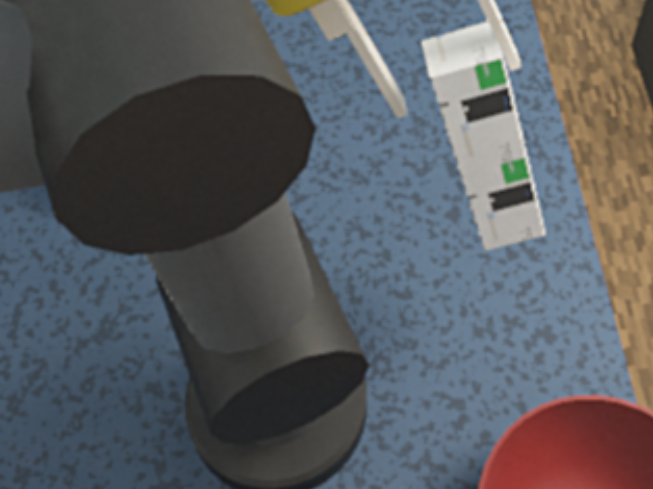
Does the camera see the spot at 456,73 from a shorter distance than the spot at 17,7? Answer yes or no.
no

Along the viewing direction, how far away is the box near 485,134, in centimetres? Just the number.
59.0

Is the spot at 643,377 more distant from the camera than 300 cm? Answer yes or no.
no

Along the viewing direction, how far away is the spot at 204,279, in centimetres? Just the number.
48.3

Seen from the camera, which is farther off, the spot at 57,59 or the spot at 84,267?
spot at 84,267

